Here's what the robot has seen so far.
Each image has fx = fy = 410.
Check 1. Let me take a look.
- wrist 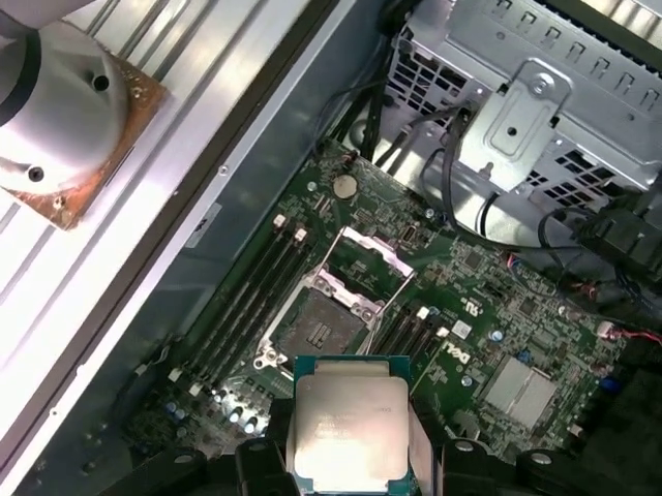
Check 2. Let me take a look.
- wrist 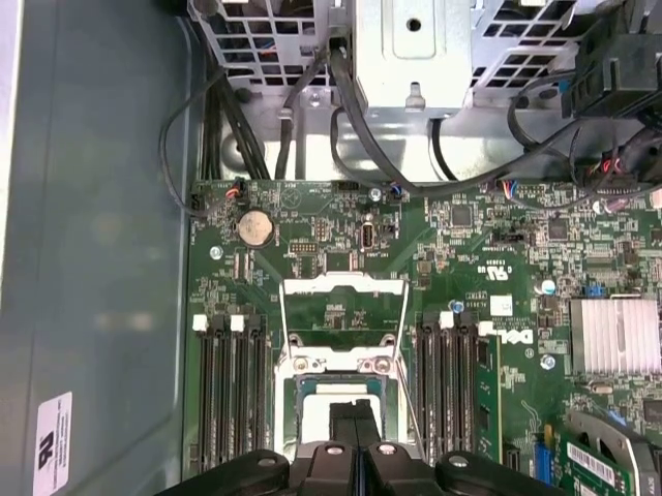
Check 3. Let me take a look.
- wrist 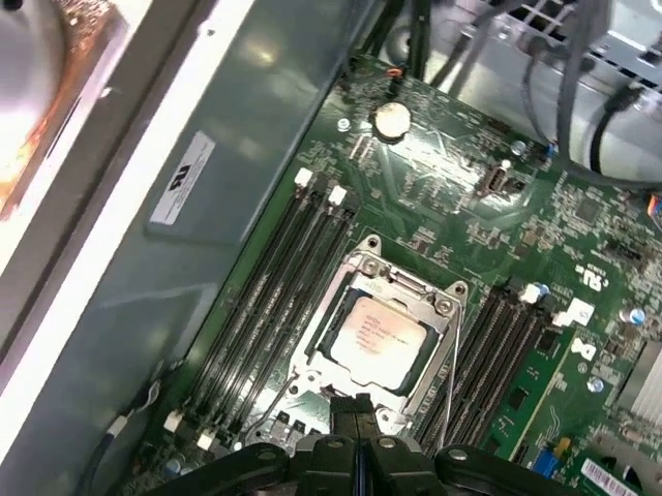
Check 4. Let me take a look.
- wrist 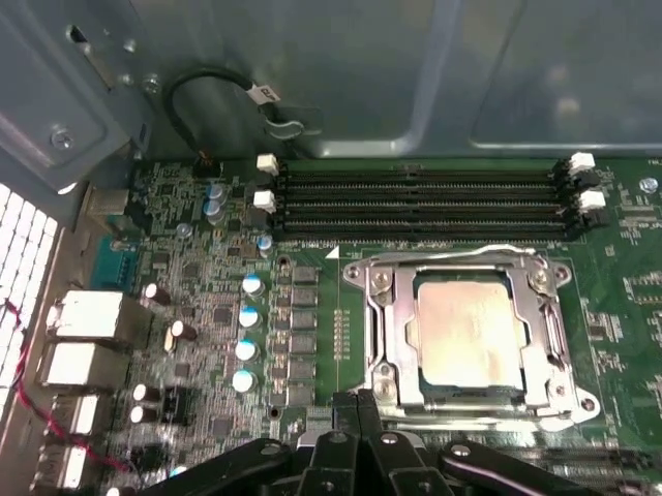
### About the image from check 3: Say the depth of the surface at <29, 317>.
about 8.4 centimeters

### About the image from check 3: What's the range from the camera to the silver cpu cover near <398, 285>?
about 22.7 centimeters

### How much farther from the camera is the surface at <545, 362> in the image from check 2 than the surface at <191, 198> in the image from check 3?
9.9 centimeters

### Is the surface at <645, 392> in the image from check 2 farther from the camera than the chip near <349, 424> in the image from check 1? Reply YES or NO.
YES

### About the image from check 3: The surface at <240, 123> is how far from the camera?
about 14.4 centimeters

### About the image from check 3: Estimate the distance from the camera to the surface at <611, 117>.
about 24.6 centimeters

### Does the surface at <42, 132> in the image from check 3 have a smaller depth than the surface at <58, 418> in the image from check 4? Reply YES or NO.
NO

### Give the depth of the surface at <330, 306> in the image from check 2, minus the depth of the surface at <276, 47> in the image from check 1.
4.3 centimeters

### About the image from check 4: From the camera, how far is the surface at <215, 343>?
about 17.8 centimeters

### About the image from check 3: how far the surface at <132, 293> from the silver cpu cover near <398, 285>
about 13.9 centimeters

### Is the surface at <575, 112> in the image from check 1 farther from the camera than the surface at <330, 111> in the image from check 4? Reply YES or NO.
YES

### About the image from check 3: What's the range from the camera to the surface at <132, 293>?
about 13.1 centimeters

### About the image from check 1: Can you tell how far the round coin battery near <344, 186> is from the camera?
about 34.0 centimeters

